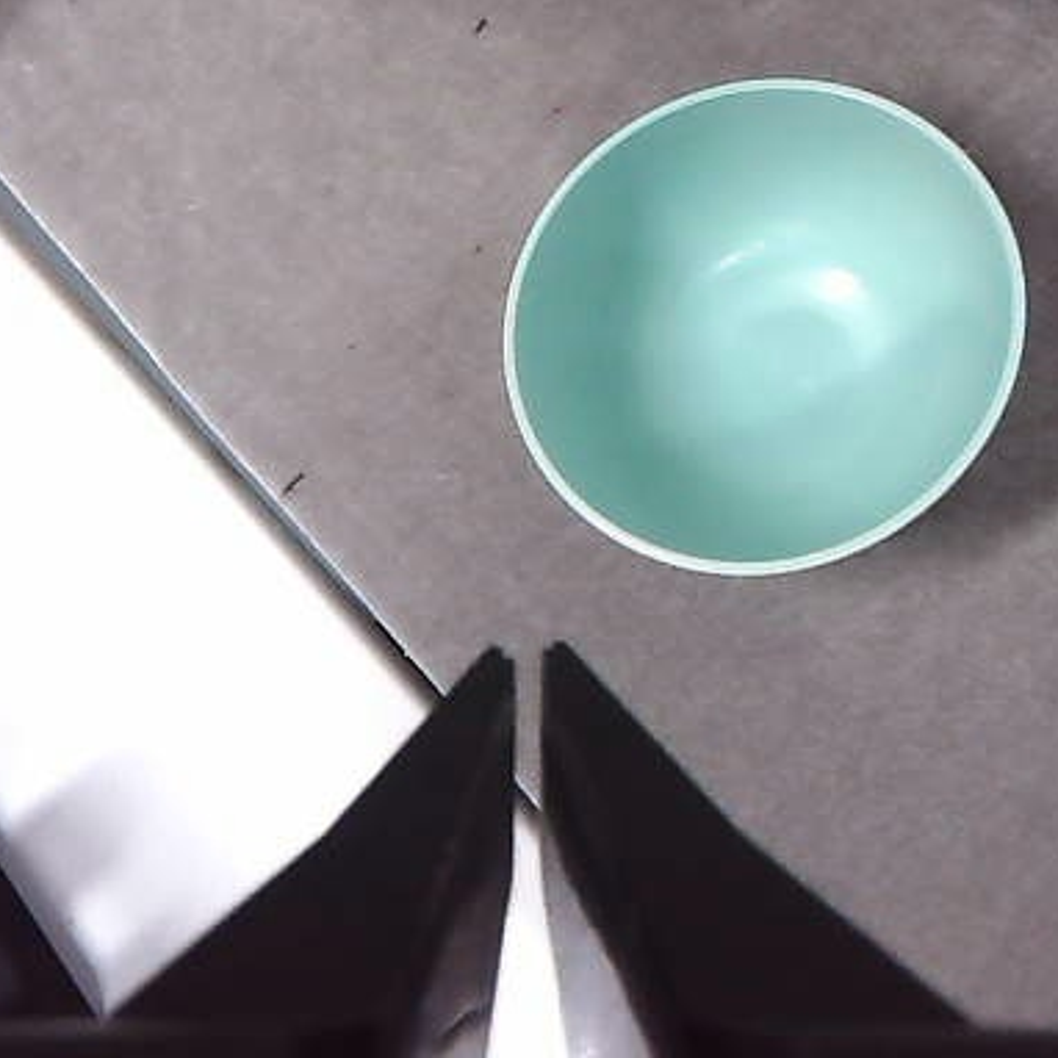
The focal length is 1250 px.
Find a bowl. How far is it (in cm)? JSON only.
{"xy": [768, 322], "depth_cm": 33.8}
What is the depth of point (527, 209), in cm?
38.0
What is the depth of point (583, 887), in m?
0.091
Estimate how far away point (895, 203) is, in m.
0.305
